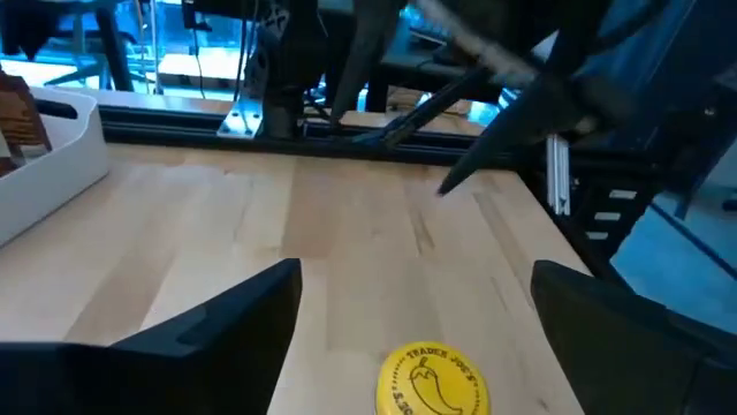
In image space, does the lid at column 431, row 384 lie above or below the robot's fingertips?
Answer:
In the picture, the lid at column 431, row 384 is below the robot's fingertips.
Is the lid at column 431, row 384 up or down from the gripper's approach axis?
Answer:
Move down.
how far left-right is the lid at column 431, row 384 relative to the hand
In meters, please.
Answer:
Something like 0.015 m to the right.
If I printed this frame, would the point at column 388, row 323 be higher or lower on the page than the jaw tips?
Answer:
In the frame, the point at column 388, row 323 appears lower than the jaw tips.
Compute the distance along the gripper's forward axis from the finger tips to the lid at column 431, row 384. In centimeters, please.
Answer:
2.6 cm forward.
